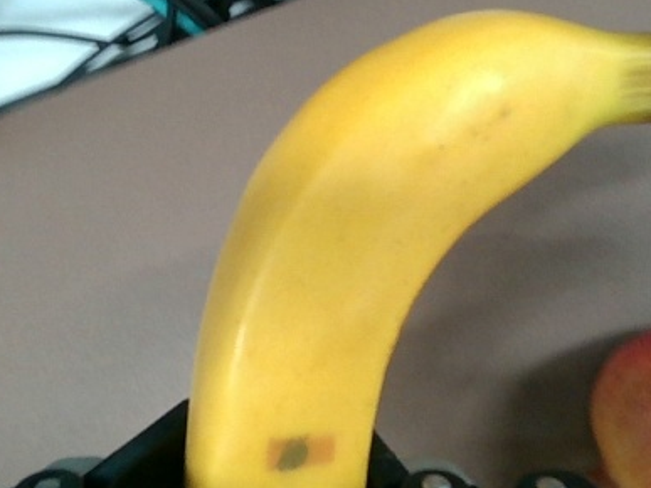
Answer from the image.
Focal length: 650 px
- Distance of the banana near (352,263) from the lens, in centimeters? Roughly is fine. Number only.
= 11
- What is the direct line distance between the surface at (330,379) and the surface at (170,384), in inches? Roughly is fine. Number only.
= 7
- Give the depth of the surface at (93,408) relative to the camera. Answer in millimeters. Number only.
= 281
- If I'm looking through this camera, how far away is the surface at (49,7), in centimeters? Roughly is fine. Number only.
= 32
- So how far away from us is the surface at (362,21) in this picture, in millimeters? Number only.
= 282
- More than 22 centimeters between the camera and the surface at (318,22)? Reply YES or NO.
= YES
